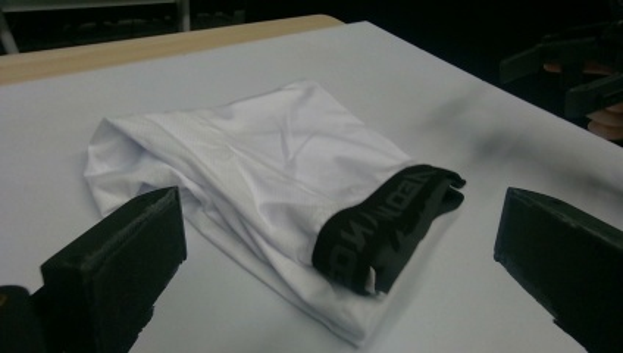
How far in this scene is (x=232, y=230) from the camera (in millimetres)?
218

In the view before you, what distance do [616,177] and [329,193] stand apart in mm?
381

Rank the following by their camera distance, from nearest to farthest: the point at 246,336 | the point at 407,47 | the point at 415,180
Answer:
1. the point at 246,336
2. the point at 415,180
3. the point at 407,47

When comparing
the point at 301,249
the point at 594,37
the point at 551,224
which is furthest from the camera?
the point at 594,37

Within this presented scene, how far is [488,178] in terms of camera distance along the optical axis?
0.328m

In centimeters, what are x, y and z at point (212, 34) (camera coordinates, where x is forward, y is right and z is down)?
(48.8, -15.2, -21.8)

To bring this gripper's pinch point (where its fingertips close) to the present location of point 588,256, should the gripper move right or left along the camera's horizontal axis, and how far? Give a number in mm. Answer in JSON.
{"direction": "right", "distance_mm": 46}

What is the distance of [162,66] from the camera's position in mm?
349

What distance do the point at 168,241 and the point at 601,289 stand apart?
0.093m

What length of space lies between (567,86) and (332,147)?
248 mm

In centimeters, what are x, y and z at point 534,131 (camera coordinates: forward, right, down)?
(42.9, 30.2, -6.1)

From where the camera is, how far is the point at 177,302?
0.581 ft

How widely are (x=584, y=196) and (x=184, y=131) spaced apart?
415 millimetres

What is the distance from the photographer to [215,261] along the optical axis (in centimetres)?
19.9

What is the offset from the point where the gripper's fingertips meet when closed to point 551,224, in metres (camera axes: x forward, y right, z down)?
(-0.043, 0.044, 0.003)

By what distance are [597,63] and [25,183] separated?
19.48 inches

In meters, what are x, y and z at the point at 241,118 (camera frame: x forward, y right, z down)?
(0.307, -0.067, -0.056)

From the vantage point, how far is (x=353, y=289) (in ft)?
0.623

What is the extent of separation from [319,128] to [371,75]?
0.170 meters

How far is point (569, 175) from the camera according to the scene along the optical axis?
1.202 ft

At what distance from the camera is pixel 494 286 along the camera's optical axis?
0.228 metres

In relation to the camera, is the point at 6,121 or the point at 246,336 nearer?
the point at 246,336

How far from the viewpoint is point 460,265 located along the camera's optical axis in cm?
23.4

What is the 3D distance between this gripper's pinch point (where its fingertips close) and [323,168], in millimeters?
168

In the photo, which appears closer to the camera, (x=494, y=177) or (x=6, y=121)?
(x=6, y=121)

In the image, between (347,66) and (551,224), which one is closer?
(551,224)

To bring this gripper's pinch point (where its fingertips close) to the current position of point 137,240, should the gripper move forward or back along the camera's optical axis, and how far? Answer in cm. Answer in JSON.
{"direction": "back", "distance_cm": 4.8}
